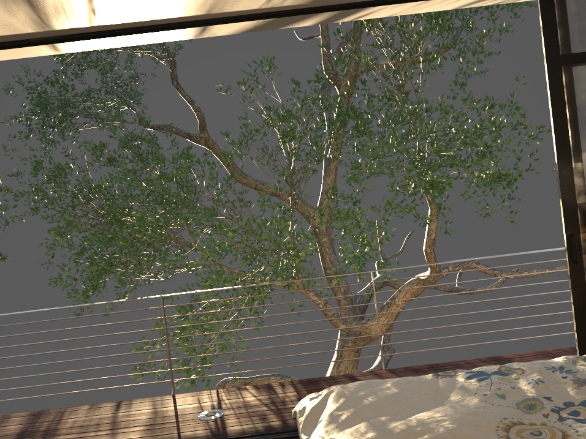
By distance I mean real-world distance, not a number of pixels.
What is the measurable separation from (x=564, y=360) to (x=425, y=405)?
0.68 m

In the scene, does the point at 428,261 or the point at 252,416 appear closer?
the point at 252,416

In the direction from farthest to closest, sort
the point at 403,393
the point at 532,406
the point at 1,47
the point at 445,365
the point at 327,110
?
1. the point at 327,110
2. the point at 445,365
3. the point at 1,47
4. the point at 403,393
5. the point at 532,406

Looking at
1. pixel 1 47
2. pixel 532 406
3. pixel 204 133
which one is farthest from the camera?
pixel 204 133

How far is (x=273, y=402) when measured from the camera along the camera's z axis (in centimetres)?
380

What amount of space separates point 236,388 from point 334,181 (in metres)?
8.51

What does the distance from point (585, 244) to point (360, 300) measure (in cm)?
946

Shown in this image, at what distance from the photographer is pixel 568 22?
120 inches

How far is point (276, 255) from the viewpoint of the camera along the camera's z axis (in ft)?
23.1

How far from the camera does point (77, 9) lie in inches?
102

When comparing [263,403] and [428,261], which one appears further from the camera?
[428,261]

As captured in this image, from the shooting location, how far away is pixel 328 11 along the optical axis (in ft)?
10.5

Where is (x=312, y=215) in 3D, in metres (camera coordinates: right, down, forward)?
(0.44, -0.08, 12.33)

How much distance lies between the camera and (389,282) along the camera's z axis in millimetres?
13315

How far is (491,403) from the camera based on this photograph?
6.12ft

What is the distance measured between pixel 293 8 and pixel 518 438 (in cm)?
247

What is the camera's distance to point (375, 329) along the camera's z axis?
11.0m

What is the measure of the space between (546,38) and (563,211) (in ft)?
3.33

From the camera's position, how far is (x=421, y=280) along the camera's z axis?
1027 centimetres

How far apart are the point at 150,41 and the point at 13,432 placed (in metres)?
2.89

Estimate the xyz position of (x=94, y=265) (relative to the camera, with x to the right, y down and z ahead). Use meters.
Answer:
(-3.14, 0.72, 8.77)

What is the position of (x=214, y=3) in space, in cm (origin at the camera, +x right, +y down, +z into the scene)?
(-40, -110, 275)

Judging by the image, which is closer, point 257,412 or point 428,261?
point 257,412
